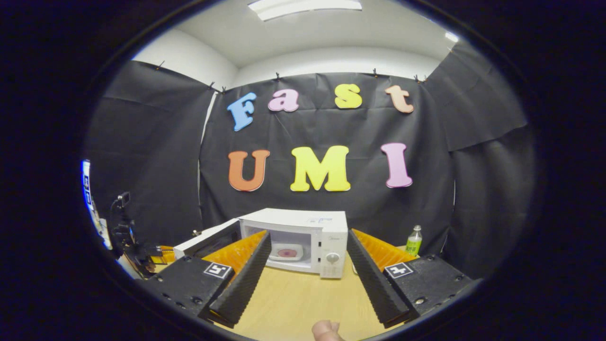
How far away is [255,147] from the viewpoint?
92.7 cm

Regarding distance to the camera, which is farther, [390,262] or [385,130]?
[385,130]

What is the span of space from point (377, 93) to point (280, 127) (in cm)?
71.6

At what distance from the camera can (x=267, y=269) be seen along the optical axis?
1.613ft

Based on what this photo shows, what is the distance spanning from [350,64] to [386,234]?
167.5 cm

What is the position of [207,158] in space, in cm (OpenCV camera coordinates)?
(-67.9, -11.5, 89.4)

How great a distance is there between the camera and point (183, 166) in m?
0.85

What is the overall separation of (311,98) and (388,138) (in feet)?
1.92

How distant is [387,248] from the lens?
9.5 centimetres

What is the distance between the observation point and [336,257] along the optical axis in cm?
40.7

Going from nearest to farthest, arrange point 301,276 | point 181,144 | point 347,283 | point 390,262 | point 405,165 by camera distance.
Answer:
point 390,262
point 347,283
point 301,276
point 405,165
point 181,144

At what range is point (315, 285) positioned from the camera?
0.39m

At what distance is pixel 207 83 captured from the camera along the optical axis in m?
0.96

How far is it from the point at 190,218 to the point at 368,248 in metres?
1.18

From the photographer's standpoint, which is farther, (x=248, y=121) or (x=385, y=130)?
(x=248, y=121)

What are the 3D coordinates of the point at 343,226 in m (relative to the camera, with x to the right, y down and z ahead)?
(0.127, 0.194, 0.452)

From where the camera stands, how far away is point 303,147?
88.3 centimetres

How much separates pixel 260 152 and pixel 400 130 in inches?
34.41

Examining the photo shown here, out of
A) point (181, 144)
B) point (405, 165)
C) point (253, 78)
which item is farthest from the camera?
point (253, 78)

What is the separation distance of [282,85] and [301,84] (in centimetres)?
15.0

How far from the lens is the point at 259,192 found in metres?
0.90

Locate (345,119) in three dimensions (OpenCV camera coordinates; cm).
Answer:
(24.8, -37.1, 83.5)

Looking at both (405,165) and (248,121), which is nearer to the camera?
(405,165)
